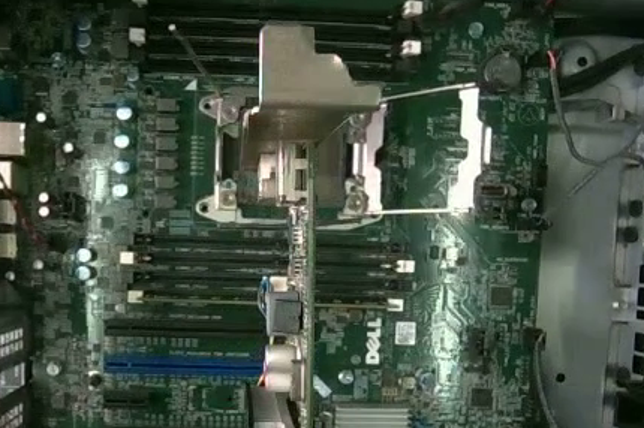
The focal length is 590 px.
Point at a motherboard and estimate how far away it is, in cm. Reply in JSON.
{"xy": [155, 252], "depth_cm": 32.4}
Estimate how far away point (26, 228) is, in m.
0.297
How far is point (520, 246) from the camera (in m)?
0.330
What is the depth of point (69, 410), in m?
0.333
